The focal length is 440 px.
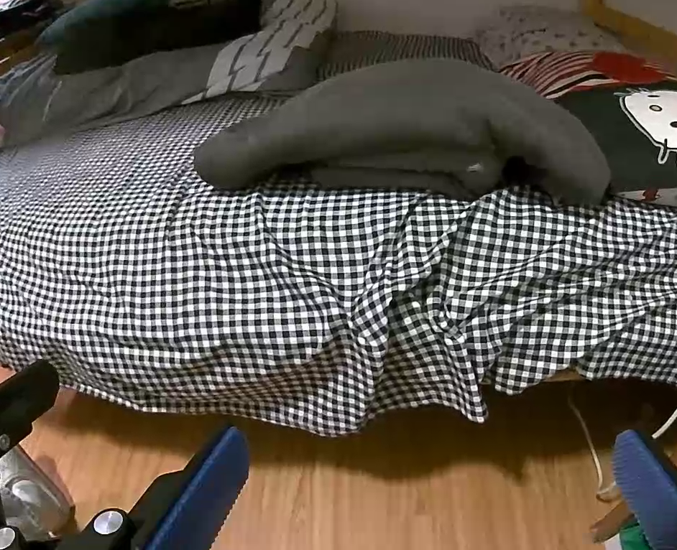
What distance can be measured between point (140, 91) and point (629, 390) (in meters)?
1.39

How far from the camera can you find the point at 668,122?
0.52m

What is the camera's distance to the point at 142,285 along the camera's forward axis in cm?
57.2

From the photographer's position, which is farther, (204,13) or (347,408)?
(204,13)

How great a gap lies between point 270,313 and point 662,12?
1.29 metres

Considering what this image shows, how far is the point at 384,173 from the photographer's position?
0.57m

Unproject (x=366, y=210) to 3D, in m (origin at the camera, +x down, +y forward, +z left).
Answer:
(-0.083, 0.566, -0.035)

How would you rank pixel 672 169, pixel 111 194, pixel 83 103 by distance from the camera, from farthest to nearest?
pixel 83 103 > pixel 111 194 > pixel 672 169

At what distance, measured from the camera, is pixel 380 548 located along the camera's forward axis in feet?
2.25

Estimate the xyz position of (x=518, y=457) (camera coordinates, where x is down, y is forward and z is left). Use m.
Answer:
(0.376, 0.794, -0.359)

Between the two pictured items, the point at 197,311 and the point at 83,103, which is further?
the point at 83,103

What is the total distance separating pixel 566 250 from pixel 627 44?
976 mm

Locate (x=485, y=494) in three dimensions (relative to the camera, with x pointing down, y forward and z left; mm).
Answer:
(426, 742, -270)

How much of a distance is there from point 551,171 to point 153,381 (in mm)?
599

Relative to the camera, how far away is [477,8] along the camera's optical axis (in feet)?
4.55

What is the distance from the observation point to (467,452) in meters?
0.82

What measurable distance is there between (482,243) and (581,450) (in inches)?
23.13

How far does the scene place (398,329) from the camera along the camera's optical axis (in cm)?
50.8

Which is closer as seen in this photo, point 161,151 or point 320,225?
point 320,225

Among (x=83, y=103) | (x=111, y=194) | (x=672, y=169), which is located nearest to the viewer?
(x=672, y=169)

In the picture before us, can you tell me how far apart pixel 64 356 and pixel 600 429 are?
3.433ft

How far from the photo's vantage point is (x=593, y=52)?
833mm

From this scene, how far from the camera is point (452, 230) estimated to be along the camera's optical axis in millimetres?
515
